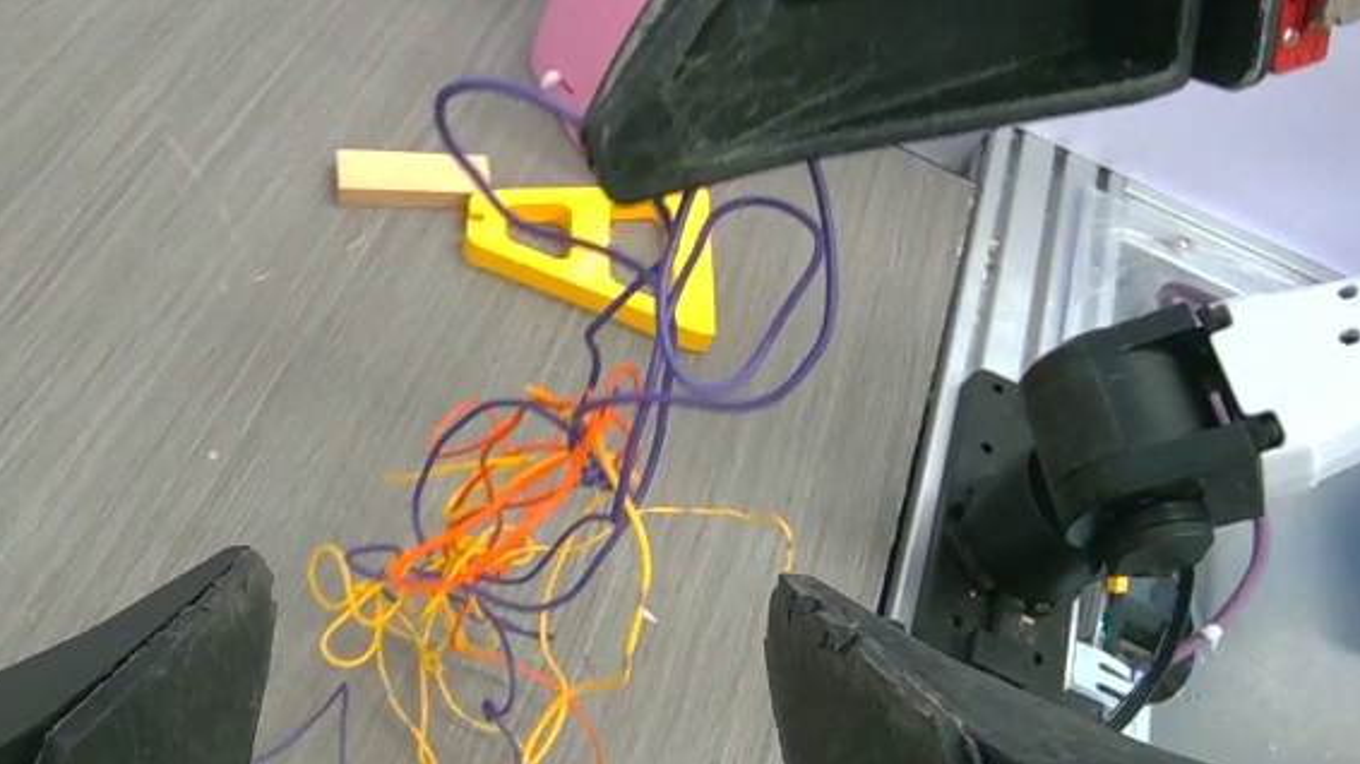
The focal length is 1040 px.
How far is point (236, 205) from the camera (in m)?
0.50
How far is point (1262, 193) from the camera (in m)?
0.62
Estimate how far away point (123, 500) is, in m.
0.42
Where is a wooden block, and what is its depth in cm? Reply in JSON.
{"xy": [378, 176], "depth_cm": 50.8}
